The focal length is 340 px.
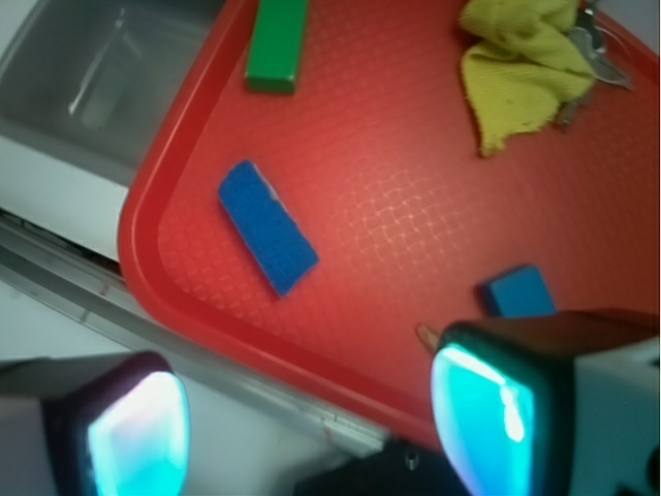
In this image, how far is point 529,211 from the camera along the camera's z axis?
19.0 cm

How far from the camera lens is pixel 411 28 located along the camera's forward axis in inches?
7.98

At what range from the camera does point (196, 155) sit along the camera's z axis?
0.195 m

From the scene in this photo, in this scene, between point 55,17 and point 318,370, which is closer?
point 318,370

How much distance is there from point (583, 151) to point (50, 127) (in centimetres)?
33.3

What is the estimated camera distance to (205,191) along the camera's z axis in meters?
0.193

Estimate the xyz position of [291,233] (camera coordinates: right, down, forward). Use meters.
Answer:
(-0.011, -0.010, 0.167)

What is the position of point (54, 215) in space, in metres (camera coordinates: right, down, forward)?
(-0.157, -0.023, 0.197)

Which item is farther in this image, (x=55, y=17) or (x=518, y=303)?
(x=55, y=17)

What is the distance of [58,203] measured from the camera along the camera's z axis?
19.8 centimetres

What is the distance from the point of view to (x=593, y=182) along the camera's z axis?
0.192 metres

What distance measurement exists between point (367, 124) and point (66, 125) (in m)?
0.188

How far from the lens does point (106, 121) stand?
0.204m

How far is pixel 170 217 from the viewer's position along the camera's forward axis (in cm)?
19.1

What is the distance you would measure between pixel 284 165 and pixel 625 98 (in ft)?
0.741

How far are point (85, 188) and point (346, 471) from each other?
0.712ft

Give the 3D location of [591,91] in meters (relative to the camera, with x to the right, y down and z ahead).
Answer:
(0.173, -0.101, 0.194)

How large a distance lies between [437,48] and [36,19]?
0.279 metres

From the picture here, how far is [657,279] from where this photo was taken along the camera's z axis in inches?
7.28

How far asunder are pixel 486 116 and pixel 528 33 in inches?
1.91
